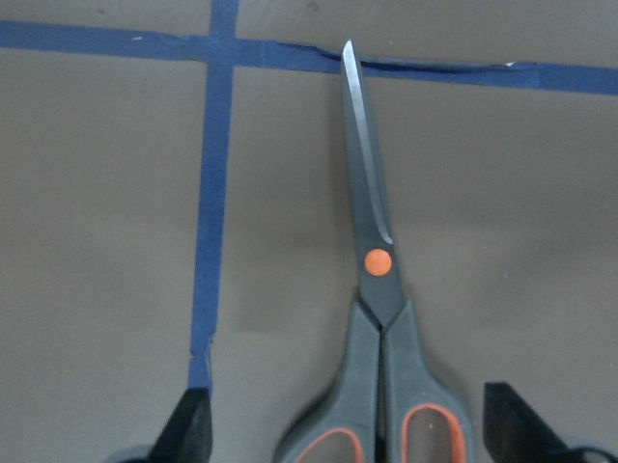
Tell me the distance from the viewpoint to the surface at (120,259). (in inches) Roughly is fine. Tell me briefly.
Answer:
Looks like 7 in.
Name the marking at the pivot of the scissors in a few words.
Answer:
A round orange dot
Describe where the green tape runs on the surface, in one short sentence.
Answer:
The tape is blue, not green, and it runs across the top and down the left side of the surface.
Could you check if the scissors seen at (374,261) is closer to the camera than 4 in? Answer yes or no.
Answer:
no
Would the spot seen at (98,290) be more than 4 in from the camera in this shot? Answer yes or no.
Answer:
yes
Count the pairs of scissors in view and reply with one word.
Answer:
One
